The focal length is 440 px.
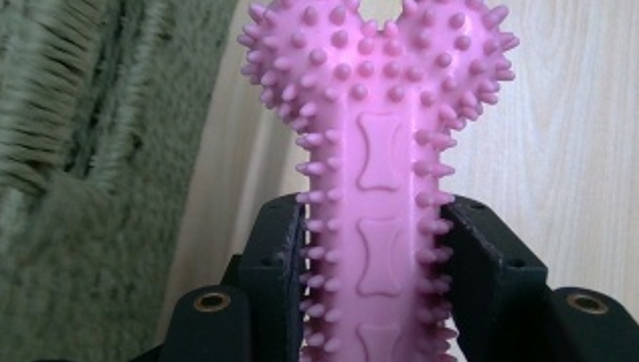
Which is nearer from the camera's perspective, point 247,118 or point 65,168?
point 65,168

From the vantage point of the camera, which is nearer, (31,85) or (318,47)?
(318,47)

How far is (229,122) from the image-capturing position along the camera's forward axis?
0.222m

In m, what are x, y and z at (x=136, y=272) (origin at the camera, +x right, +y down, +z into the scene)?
(-0.070, 0.035, 0.168)

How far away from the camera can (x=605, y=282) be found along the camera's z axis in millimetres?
210

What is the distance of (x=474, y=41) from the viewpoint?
77 millimetres

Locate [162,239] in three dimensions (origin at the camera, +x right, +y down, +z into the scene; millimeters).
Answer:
(-67, 25, 188)

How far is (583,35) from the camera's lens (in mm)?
238

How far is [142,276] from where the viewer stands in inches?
6.86

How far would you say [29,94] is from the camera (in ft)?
0.326

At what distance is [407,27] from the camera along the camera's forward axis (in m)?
0.078

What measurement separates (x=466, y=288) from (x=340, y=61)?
4.5 centimetres

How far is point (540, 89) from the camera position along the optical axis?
23.0 cm

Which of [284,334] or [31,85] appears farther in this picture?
[31,85]

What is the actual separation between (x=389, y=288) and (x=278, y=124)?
0.160 metres

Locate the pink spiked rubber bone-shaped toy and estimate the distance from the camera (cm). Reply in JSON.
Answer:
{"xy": [377, 203], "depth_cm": 7.5}

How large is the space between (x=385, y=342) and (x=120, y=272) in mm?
116
